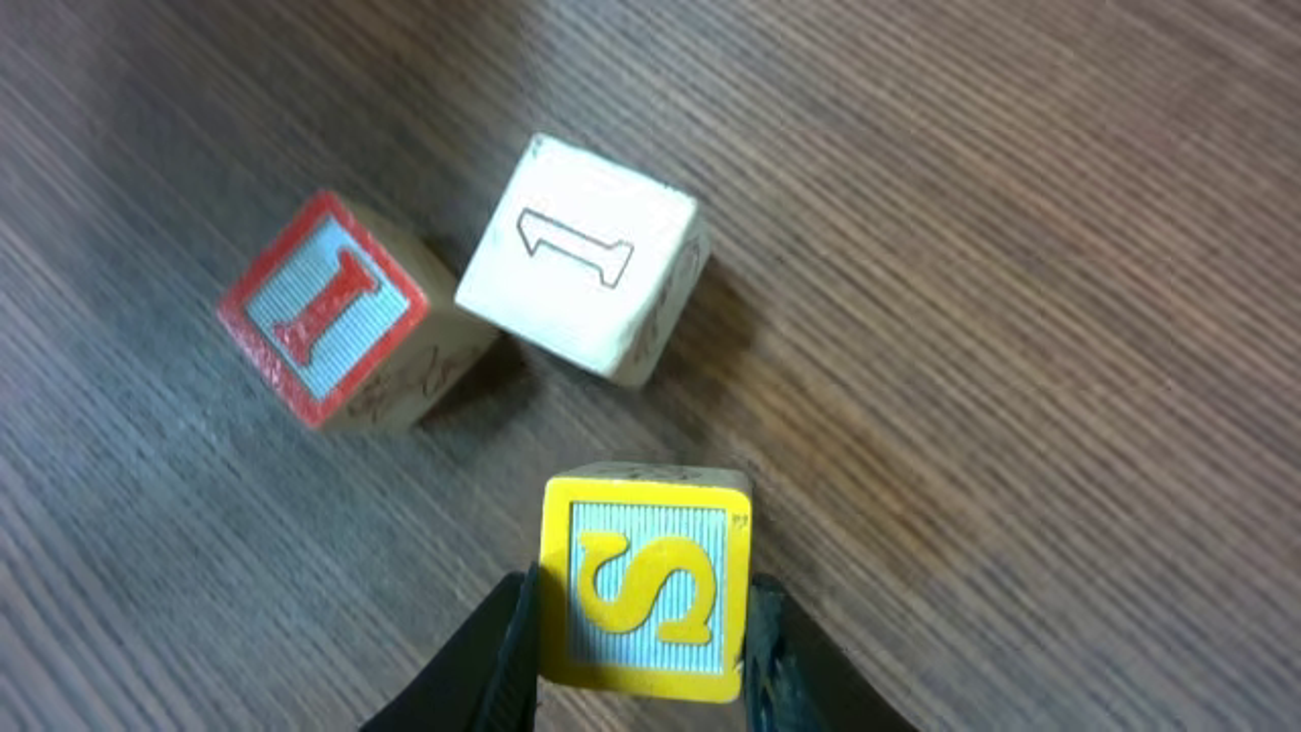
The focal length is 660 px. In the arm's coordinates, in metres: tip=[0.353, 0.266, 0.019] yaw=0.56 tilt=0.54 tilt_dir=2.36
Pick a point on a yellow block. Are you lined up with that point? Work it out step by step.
Yellow block: pixel (643, 562)
Spot straight below the gripper: (642, 606)
Gap right in the image ≈ 0.001 m
Gap up in the image ≈ 0.008 m
Image right, in the arm's axes = (cos(yaw), sin(yaw)) = (cos(0.56), sin(0.56)) = (0.847, 0.531)
Image up, in the arm's axes = (-sin(yaw), cos(yaw)) = (-0.531, 0.847)
Move = gap right · image right + gap up · image up = 0.001 · (0.847, 0.531) + 0.008 · (-0.531, 0.847) = (-0.003, 0.007) m
Target = tip + move = (0.353, 0.266) + (-0.003, 0.007) = (0.350, 0.273) m
Distance to move = √((-0.003)² + 0.007²) = 0.008 m
Lined up (within 0.02 m)? 0.008 < 0.02, so yes
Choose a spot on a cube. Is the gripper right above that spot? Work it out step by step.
Cube: pixel (354, 334)
Spot straight below the gripper: (642, 606)
Gap right in the image ≈ -0.048 m
Gap up in the image ≈ 0.041 m
Image right, in the arm's axes = (cos(yaw), sin(yaw)) = (cos(0.56), sin(0.56)) = (0.847, 0.531)
Image up, in the arm's axes = (-sin(yaw), cos(yaw)) = (-0.531, 0.847)
Move = gap right · image right + gap up · image up = -0.048 · (0.847, 0.531) + 0.041 · (-0.531, 0.847) = (-0.062, 0.009) m
Target = tip + move = (0.353, 0.266) + (-0.062, 0.009) = (0.291, 0.275) m
Distance to move = √((-0.062)² + 0.009²) = 0.063 m
Lined up (within 0.02 m)? 0.063 ≥ 0.02, so no
